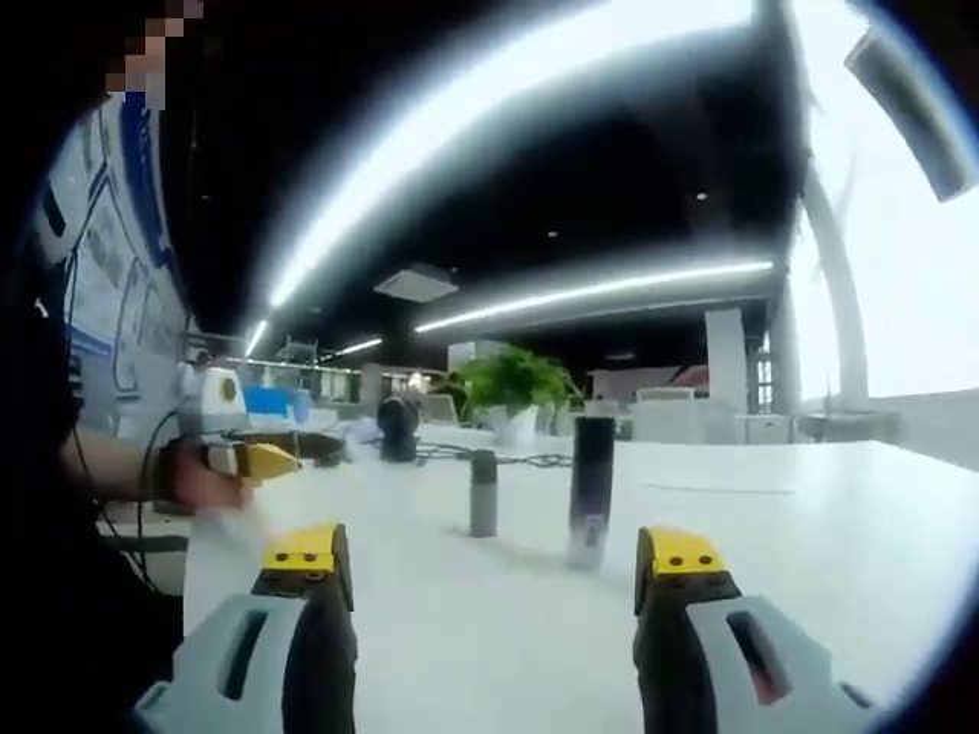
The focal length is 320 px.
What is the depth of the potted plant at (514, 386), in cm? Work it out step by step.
Real size ≈ 24.7 cm
Endpoints: (487, 413), (544, 358)
Size in the image = √((544 - 487)² + (413 - 358)²) = 79 px
Depth = focal length × real size / size in the image = 320 × 24.7 / 79 = 100.1 cm
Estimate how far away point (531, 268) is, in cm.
379.7
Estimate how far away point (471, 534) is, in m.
0.290
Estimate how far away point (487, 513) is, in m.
0.291
